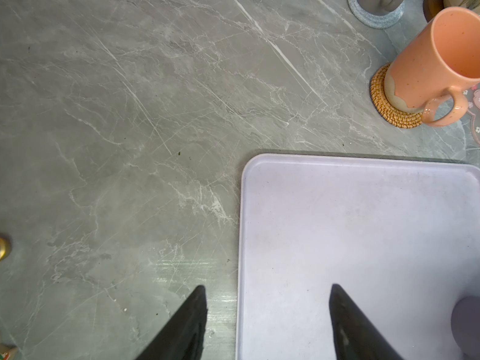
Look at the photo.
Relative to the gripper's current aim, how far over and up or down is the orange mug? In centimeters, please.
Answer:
Translate 18.7 centimetres right and 9.9 centimetres up.
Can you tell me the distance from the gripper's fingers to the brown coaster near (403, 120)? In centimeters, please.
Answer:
Approximately 33.9 centimetres.
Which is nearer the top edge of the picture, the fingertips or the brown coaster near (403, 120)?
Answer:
The brown coaster near (403, 120) is nearer the top of the picture than the fingertips.
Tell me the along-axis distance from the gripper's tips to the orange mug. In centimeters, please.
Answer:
20.8 centimetres more.
